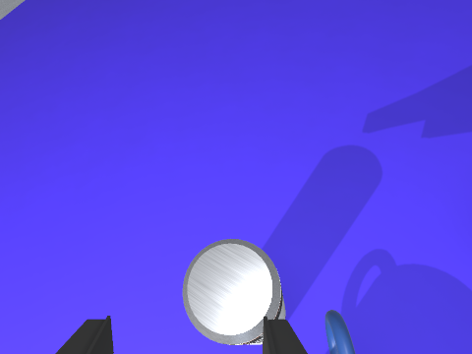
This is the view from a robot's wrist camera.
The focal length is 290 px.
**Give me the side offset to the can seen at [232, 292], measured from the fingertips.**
1.7 centimetres to the right

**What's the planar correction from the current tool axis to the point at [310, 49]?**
14.1 centimetres to the right and 16.1 centimetres up

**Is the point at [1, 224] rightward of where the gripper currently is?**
No

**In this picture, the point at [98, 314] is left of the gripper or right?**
Left

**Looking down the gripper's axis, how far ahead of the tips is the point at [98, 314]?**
17.9 centimetres

